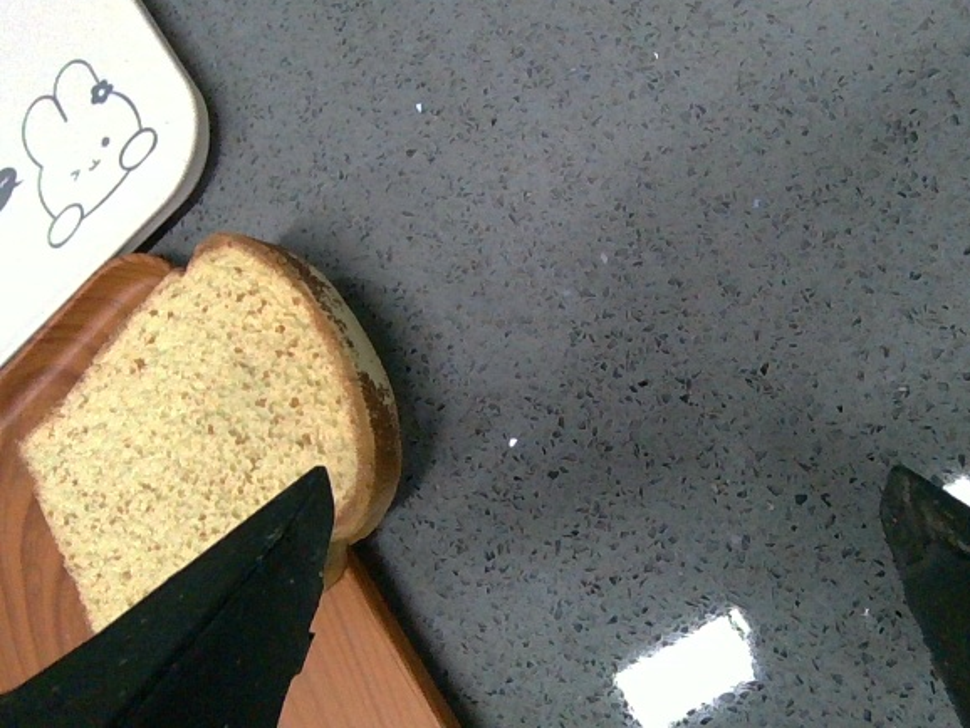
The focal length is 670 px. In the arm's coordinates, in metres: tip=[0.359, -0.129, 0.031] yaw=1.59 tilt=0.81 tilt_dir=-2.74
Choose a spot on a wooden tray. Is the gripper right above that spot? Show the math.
Wooden tray: at (363, 678)
Spot straight below the gripper: (685, 480)
Error right in the image ≈ -0.099 m
Error up in the image ≈ -0.061 m
Image right, in the arm's axes = (cos(yaw), sin(yaw)) = (cos(1.59), sin(1.59)) = (-0.019, 1.000)
Image up, in the arm's axes = (-sin(yaw), cos(yaw)) = (-1.000, -0.019)
Move = error right * image right + error up * image up = -0.099 * (-0.019, 1.000) + (-0.061) * (-1.000, -0.019) = (0.063, -0.098) m
Target = tip + move = (0.359, -0.129) + (0.063, -0.098) = (0.422, -0.227) m
Length of the move = sqrt(0.063^2 + (-0.098)^2) = 0.117 m
Lined up (within 0.02 m)? 0.117 >= 0.02, so no
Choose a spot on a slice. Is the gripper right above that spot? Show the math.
Slice: at (244, 379)
Spot straight below the gripper: (685, 480)
Error right in the image ≈ -0.120 m
Error up in the image ≈ 0.026 m
Image right, in the arm's axes = (cos(yaw), sin(yaw)) = (cos(1.59), sin(1.59)) = (-0.019, 1.000)
Image up, in the arm's axes = (-sin(yaw), cos(yaw)) = (-1.000, -0.019)
Move = error right * image right + error up * image up = -0.120 * (-0.019, 1.000) + 0.026 * (-1.000, -0.019) = (-0.024, -0.120) m
Target = tip + move = (0.359, -0.129) + (-0.024, -0.120) = (0.335, -0.249) m
Length of the move = sqrt((-0.024)^2 + (-0.120)^2) = 0.122 m
Lined up (within 0.02 m)? 0.122 >= 0.02, so no
